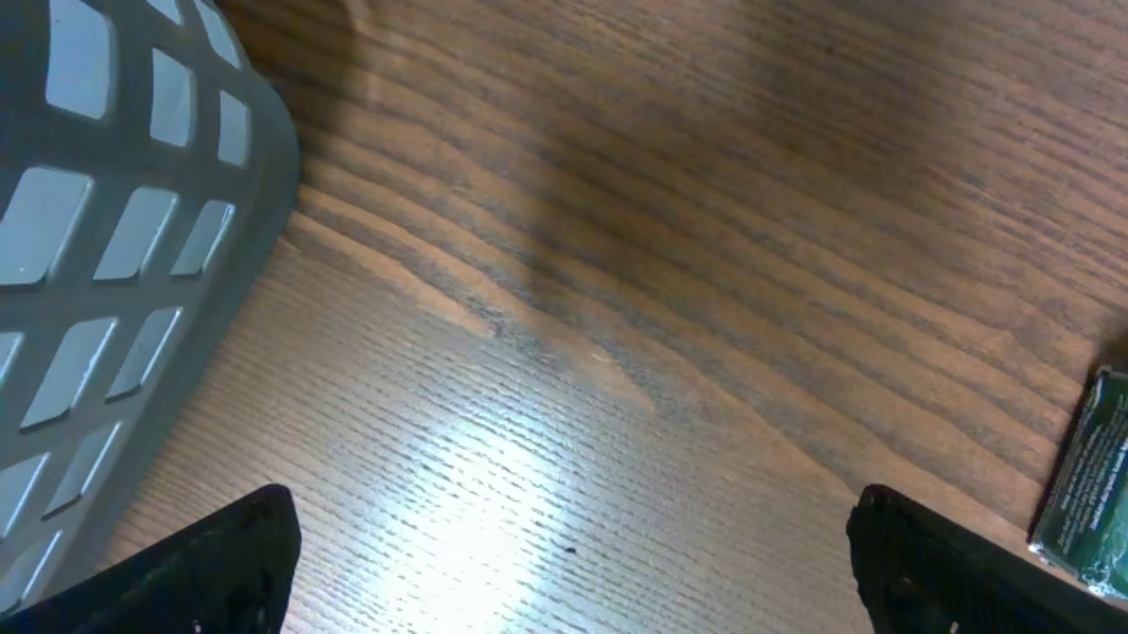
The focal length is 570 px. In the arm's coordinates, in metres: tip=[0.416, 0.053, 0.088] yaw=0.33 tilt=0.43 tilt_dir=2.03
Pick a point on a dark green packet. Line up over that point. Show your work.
Dark green packet: at (1079, 538)
Spot straight below the gripper: (584, 409)
Offset right in the image ≈ 0.151 m
Offset up in the image ≈ -0.034 m
Image right, in the arm's axes = (cos(yaw), sin(yaw)) = (cos(0.33), sin(0.33)) = (0.946, 0.324)
Image up, in the arm's axes = (-sin(yaw), cos(yaw)) = (-0.324, 0.946)
Move = offset right * image right + offset up * image up = 0.151 * (0.946, 0.324) + (-0.034) * (-0.324, 0.946) = (0.154, 0.017) m
Goal = tip + move = (0.416, 0.053) + (0.154, 0.017) = (0.570, 0.070) m
Distance to move = sqrt(0.154^2 + 0.017^2) = 0.155 m
Lined up already (within 0.02 m)? 0.155 >= 0.02, so no
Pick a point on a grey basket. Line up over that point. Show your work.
Grey basket: at (150, 141)
Spot straight below the gripper: (584, 409)
Offset right in the image ≈ -0.089 m
Offset up in the image ≈ 0.070 m
Image right, in the arm's axes = (cos(yaw), sin(yaw)) = (cos(0.33), sin(0.33)) = (0.946, 0.324)
Image up, in the arm's axes = (-sin(yaw), cos(yaw)) = (-0.324, 0.946)
Move = offset right * image right + offset up * image up = -0.089 * (0.946, 0.324) + 0.070 * (-0.324, 0.946) = (-0.107, 0.037) m
Goal = tip + move = (0.416, 0.053) + (-0.107, 0.037) = (0.309, 0.090) m
Distance to move = sqrt((-0.107)^2 + 0.037^2) = 0.113 m
Lined up already (within 0.02 m)? 0.113 >= 0.02, so no
